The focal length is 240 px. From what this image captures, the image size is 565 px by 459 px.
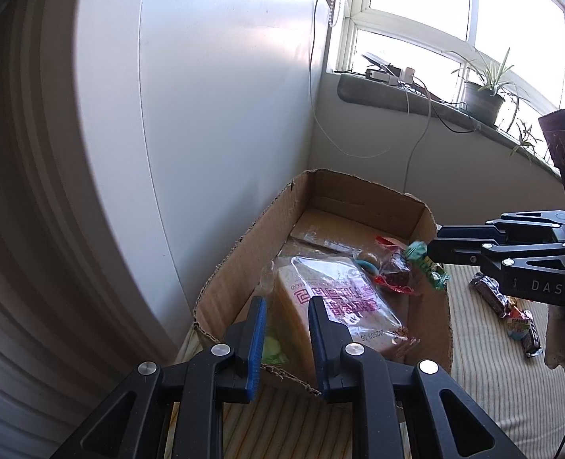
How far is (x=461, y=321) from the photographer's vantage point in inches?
8.25

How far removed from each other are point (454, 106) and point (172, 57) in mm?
873

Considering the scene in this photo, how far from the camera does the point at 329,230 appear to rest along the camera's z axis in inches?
12.02

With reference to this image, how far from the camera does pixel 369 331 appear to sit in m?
0.154

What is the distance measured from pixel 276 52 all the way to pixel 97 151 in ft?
0.843

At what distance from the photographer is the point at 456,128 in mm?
518

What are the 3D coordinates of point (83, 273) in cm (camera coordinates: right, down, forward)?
(-14.8, 3.1, 13.5)

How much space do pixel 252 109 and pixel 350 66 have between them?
1201 millimetres

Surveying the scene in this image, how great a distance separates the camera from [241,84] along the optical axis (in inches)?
7.54

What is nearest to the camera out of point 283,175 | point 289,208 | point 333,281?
point 333,281

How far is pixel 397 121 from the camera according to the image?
575mm

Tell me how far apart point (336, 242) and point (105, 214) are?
0.808 ft

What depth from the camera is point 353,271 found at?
0.212 meters

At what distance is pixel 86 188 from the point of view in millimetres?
79

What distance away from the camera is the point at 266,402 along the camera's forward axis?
14.4 cm

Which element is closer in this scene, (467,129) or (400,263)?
(400,263)

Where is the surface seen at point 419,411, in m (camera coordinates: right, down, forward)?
(0.041, 0.054, 0.049)

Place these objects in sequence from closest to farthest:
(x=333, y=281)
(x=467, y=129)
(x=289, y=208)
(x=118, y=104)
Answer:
(x=118, y=104), (x=333, y=281), (x=289, y=208), (x=467, y=129)

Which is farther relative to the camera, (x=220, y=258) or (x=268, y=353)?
(x=220, y=258)

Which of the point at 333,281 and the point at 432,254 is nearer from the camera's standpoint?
the point at 432,254

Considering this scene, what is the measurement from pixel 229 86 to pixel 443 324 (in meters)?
0.254

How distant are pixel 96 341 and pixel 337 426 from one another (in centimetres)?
26.7

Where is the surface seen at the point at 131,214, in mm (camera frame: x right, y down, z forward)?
(-75, -8, 105)
